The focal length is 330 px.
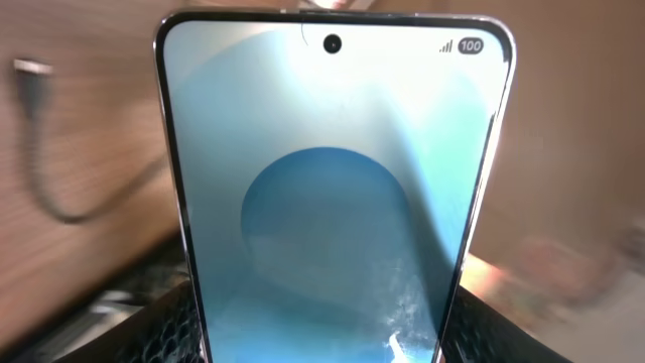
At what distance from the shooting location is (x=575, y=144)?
2.363 feet

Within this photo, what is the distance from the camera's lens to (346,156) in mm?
71

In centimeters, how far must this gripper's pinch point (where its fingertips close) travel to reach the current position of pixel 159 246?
45.7

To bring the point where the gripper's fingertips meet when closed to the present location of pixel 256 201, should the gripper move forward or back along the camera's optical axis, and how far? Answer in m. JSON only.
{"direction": "back", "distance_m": 0.020}

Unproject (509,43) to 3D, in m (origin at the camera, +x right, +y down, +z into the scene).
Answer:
(0.036, -0.027, 0.063)

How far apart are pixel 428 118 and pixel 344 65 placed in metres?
0.02

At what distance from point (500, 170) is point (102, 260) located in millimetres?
829

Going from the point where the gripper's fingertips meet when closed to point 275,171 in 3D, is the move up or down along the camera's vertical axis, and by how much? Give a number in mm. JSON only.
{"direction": "up", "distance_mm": 36}

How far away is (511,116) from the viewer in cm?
74.5

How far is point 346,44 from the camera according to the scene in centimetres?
6.3

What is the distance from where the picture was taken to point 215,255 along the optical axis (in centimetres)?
8.1

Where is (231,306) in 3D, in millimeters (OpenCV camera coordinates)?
(-25, 33, 87)

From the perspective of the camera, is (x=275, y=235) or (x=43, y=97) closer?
(x=275, y=235)

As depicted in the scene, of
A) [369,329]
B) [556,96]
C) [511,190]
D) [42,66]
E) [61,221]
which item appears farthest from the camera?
[511,190]

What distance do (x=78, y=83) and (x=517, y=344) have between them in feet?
0.91

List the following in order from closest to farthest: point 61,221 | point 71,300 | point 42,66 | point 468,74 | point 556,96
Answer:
point 468,74, point 42,66, point 61,221, point 71,300, point 556,96

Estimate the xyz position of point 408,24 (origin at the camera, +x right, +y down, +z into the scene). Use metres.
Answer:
(0.016, -0.030, 0.061)

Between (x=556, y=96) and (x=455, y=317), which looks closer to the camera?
(x=455, y=317)

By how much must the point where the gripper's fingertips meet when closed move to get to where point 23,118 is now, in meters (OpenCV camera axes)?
(-0.186, -0.074, 0.107)

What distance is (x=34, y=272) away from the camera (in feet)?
0.94

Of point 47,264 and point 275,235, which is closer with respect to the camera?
point 275,235

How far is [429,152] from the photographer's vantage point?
0.07 m

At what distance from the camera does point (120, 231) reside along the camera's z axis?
1.219ft

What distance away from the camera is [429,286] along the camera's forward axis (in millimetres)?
84

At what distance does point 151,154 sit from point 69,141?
10.2 centimetres

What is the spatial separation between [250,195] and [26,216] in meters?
0.27
